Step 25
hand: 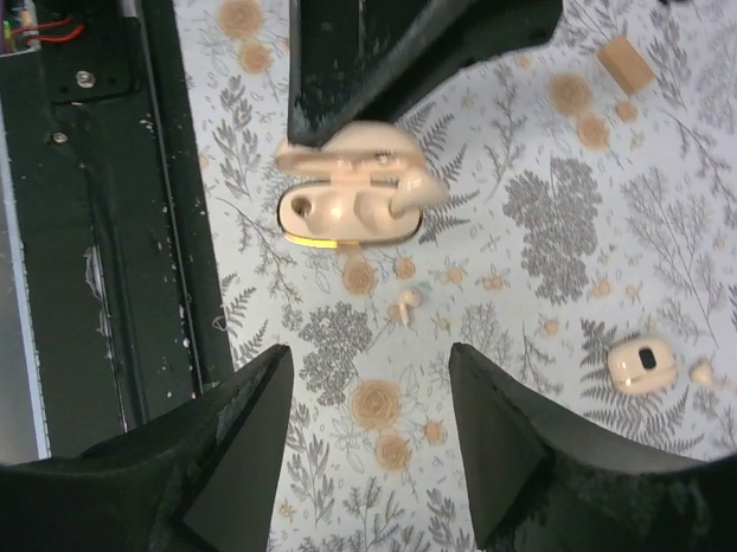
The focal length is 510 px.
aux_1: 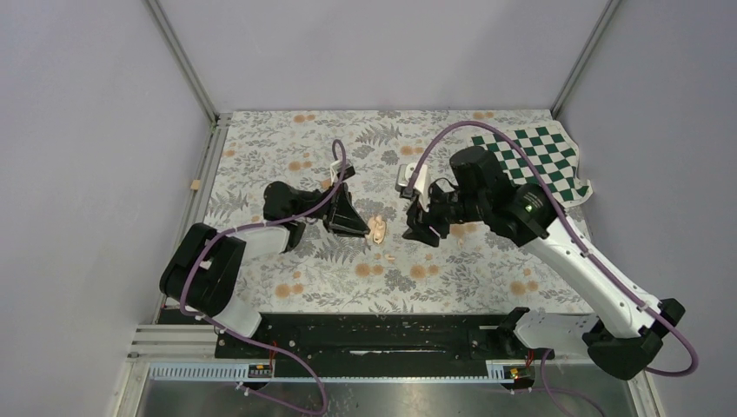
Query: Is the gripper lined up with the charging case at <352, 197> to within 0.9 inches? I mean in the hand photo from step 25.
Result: Yes.
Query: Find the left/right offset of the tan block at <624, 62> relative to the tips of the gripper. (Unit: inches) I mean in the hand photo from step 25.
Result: 9.0 inches right.
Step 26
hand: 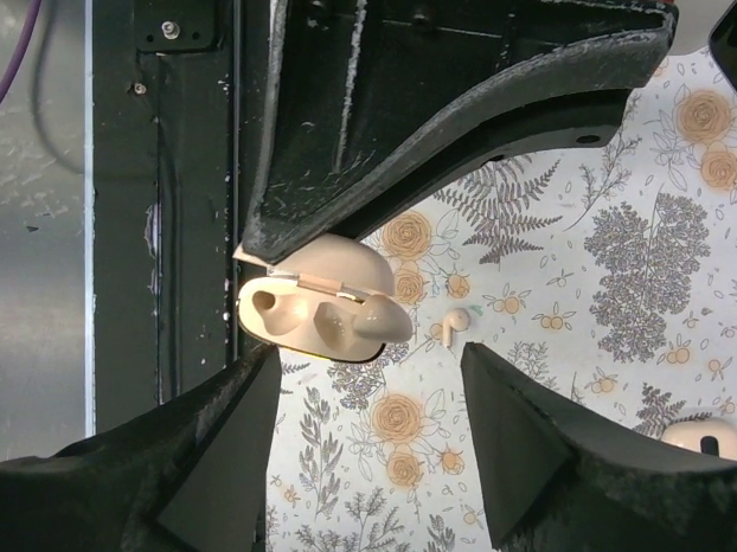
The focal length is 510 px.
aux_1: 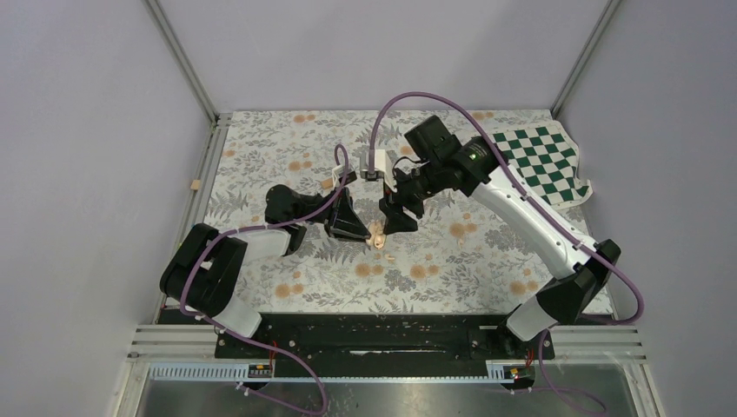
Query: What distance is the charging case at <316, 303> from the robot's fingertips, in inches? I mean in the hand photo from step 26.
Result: 1.1 inches.
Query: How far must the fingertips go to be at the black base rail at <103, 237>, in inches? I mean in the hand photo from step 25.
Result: 14.2 inches.
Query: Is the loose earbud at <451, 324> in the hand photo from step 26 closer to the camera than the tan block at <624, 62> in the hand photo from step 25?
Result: Yes.
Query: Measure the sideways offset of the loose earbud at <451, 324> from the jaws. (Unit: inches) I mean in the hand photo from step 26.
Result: 2.4 inches right.
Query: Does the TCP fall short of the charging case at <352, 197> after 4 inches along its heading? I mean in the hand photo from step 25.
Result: No.
